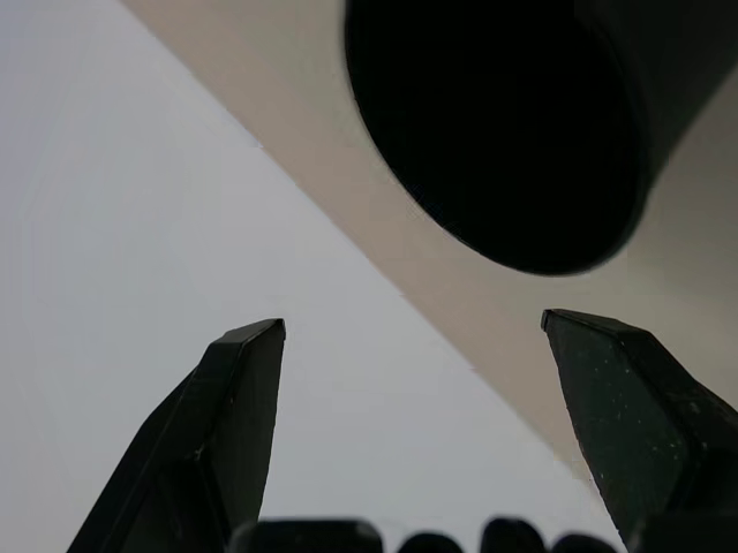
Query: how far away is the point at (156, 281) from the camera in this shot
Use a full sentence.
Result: The camera is separated from the point at (156, 281) by 0.518 m.
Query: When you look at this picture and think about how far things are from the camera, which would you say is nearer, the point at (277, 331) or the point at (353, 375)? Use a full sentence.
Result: In the depth comparison of the point at (277, 331) and the point at (353, 375), the closer one is the point at (277, 331).
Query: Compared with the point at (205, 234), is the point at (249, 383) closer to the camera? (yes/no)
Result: yes
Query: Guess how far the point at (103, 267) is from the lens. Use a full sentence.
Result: The picture puts the point at (103, 267) at a depth of 0.511 m.
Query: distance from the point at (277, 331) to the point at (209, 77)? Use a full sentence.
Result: The straight-line distance between the point at (277, 331) and the point at (209, 77) is 0.543 m.
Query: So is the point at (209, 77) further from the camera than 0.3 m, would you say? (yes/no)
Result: yes
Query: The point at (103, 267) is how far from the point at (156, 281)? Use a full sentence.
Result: The actual distance between the point at (156, 281) and the point at (103, 267) is close to 0.060 m.
